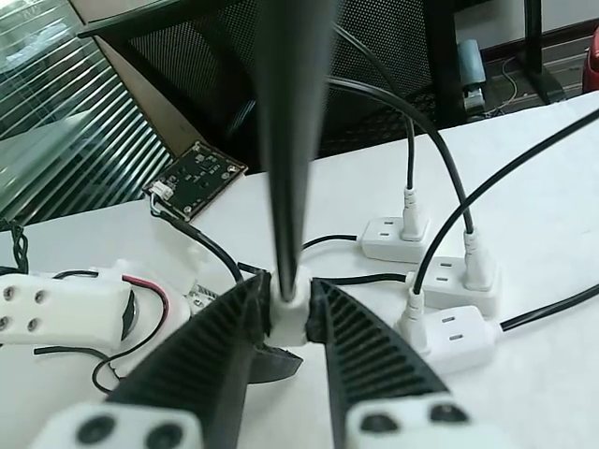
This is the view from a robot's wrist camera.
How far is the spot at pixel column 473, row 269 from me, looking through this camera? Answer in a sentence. The distance between the lens and the spot at pixel column 473, row 269 is 24.4 cm.
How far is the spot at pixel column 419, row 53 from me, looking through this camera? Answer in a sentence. The distance between the lens and the spot at pixel column 419, row 53 is 60.7 cm.
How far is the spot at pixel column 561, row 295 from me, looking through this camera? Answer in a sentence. The distance between the lens and the spot at pixel column 561, row 295 is 24.8 cm.
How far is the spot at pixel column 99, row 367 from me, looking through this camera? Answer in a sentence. The distance between the lens and the spot at pixel column 99, row 367 is 33.7 cm.
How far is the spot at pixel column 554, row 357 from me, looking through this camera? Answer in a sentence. The distance between the lens and the spot at pixel column 554, row 357 is 22.3 cm.
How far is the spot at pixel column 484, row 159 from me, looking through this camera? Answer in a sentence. The distance between the lens and the spot at pixel column 484, row 159 is 36.4 cm.
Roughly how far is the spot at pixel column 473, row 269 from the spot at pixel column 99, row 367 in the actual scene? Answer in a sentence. Between the spot at pixel column 473, row 269 and the spot at pixel column 99, row 367, the distance is 29.0 cm.
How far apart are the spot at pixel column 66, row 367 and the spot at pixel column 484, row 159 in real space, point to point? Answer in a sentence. The distance of the spot at pixel column 66, row 367 from the spot at pixel column 484, row 159 is about 39.4 cm.
